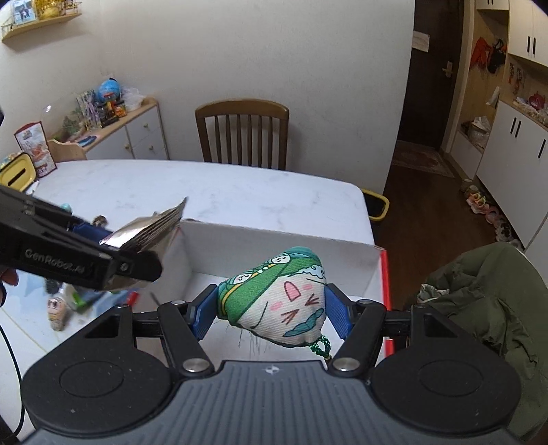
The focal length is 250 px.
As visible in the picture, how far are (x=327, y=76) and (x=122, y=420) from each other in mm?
1254

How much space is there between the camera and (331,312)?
0.121 meters

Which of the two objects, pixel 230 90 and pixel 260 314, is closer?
pixel 260 314

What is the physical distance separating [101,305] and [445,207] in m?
2.202

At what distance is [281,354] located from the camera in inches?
11.81

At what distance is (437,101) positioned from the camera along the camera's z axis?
6.894 ft

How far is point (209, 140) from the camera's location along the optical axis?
4.033 feet

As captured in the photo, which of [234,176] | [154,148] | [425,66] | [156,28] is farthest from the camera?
[425,66]

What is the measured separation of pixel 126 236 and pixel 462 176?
280.0 centimetres

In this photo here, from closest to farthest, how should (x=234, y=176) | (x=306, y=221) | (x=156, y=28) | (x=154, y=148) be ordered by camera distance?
(x=306, y=221), (x=234, y=176), (x=156, y=28), (x=154, y=148)

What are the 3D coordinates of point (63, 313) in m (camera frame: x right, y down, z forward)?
(-0.342, 0.139, 0.303)

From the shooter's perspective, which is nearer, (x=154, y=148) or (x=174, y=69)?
(x=174, y=69)

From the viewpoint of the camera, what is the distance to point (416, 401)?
0.039 meters

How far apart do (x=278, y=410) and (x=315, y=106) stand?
4.136ft

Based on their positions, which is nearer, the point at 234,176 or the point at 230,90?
the point at 234,176

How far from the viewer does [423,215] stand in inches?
65.18

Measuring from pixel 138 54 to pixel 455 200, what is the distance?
2.533 meters

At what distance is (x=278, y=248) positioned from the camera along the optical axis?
33.3 cm

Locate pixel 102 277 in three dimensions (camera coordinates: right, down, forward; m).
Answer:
(-0.087, 0.025, 0.110)

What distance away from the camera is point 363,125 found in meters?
1.133

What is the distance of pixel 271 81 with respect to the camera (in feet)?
3.500

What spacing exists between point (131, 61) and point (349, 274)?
4.907 ft

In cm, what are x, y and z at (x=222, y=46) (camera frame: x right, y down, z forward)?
(-22.8, -86.1, 97.2)
